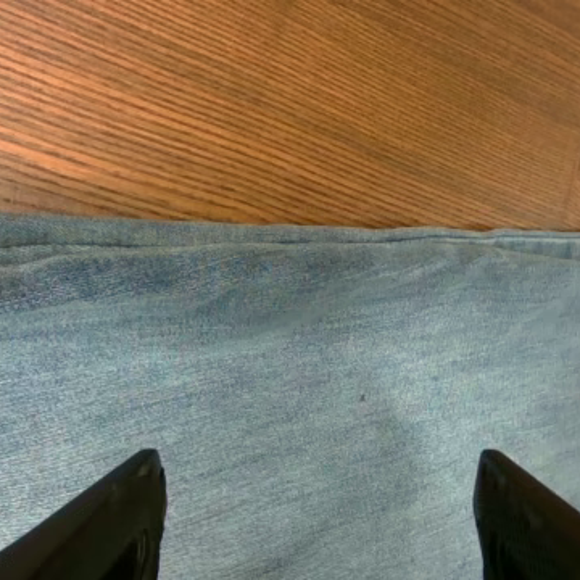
- How far must the fingertips go to be at the pale grey garment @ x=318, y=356? A rough figure will do.
- Measured at the fingertips, my distance to the pale grey garment is 113 millimeters.
